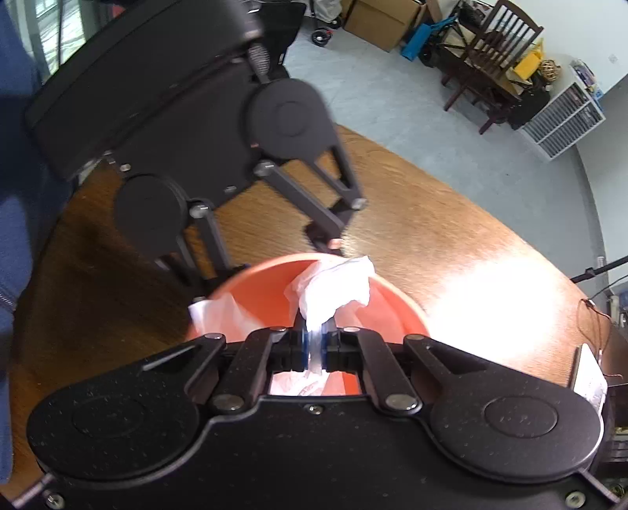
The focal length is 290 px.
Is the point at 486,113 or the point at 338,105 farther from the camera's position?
the point at 486,113

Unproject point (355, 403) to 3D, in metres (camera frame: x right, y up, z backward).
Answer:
(0.008, -0.033, -0.059)

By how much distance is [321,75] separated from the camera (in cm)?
157.3

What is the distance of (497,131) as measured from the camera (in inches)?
78.99

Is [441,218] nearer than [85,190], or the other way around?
[85,190]

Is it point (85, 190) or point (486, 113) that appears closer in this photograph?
point (85, 190)

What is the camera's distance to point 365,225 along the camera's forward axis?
0.373 m

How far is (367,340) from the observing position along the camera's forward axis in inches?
3.63

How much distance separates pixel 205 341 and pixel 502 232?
53.1 centimetres

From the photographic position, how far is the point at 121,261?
26.2 centimetres

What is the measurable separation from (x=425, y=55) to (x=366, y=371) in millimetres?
2659

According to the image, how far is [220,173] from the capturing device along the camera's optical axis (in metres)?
0.120

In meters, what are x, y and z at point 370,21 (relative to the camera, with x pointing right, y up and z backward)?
(0.408, 1.775, -1.705)

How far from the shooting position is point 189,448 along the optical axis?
0.041m

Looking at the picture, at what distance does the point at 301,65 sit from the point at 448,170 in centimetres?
111.4

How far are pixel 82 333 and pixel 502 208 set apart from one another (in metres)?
2.082

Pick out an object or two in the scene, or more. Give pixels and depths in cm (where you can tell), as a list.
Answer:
- tissue (338, 289): 12.5 cm
- bowl (259, 298)
- chair (491, 59): 161.3 cm

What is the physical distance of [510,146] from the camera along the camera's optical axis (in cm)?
200.0
